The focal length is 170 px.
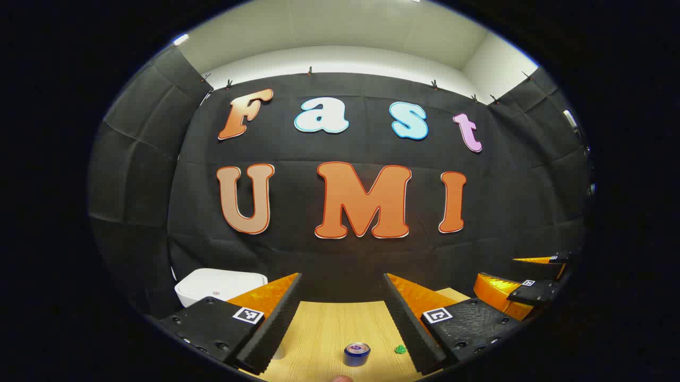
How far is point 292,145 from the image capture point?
71.6cm

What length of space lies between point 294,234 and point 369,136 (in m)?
0.582

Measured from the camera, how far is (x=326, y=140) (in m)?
0.718

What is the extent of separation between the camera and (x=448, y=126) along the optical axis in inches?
28.79

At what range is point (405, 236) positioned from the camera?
673 millimetres

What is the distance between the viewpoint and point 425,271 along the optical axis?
2.190 ft

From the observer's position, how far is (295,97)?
785mm

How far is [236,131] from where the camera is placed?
73.8 centimetres

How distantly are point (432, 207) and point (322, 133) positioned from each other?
63.0 cm

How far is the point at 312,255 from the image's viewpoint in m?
0.662

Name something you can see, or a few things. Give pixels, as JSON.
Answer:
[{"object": "small green crumpled paper", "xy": [400, 348]}, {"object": "white desktop bin", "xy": [217, 289]}, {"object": "wooden table", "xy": [329, 323]}, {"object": "blue pop can", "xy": [356, 354]}]

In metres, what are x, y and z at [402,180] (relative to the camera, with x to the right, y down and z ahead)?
(0.265, -0.060, 0.678)

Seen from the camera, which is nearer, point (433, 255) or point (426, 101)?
point (433, 255)

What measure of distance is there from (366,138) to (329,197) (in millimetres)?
336

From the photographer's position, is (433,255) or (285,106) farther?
(285,106)

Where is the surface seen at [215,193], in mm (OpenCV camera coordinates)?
(-629, 1, 693)

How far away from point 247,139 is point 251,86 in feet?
1.735
